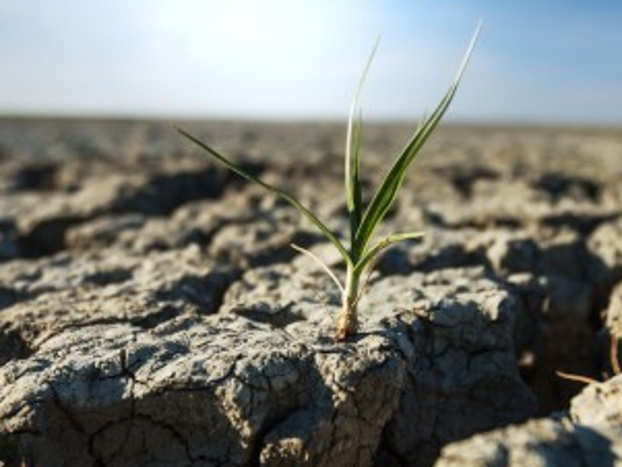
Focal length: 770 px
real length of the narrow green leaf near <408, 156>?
about 77 millimetres
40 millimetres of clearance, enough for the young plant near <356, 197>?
no
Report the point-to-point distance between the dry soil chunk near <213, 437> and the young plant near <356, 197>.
about 84 millimetres
